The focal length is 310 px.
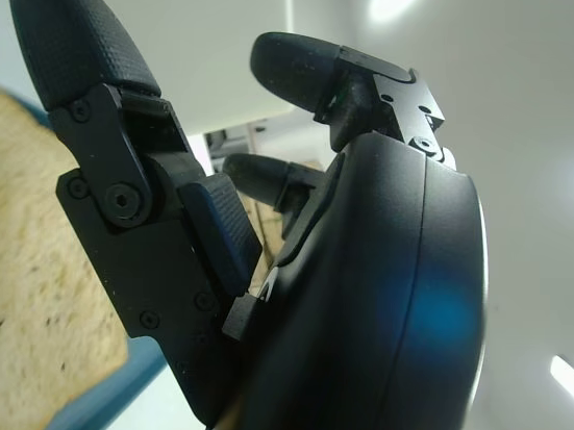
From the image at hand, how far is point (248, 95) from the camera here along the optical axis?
288 mm

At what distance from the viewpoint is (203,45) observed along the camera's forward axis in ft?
0.785

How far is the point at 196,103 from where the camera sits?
0.930 feet

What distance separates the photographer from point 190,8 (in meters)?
0.215

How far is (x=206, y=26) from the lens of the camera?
0.228 m

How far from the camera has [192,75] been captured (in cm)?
25.8

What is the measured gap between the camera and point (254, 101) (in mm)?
295
